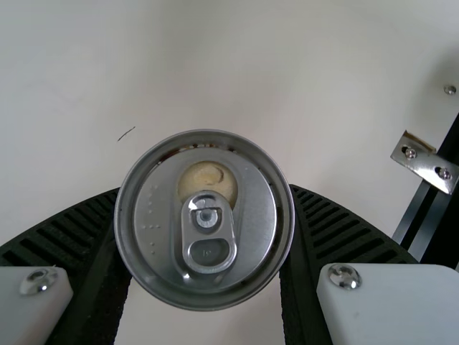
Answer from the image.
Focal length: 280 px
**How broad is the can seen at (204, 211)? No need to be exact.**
6 centimeters

